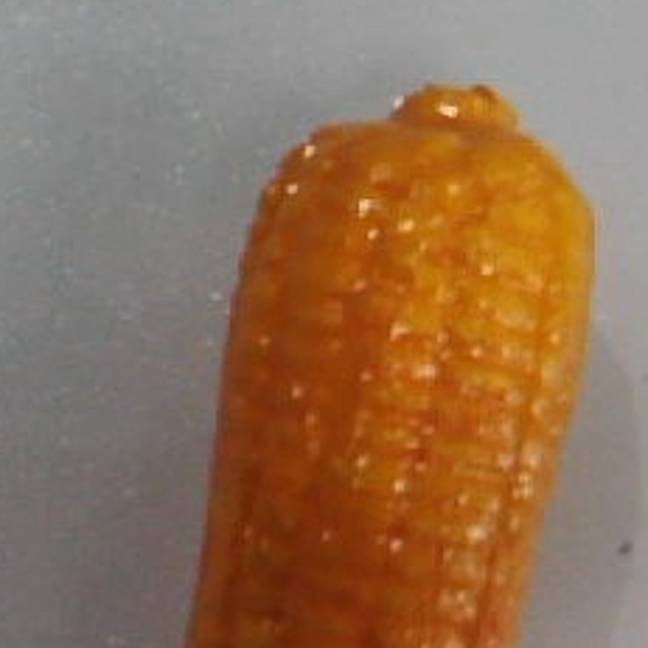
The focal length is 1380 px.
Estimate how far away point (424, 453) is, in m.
0.155
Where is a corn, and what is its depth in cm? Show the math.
Pixel: (413, 301)
Edge pixels: (198, 587), (514, 635)
Apparent size = √((514 - 198)² + (635 - 587)²) = 320 px
Real size ≈ 3.7 cm
Depth = focal length · real size / apparent size = 1380 · 3.7 / 320 = 16.0 cm
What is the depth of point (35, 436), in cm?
20.5
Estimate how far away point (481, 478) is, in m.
0.155
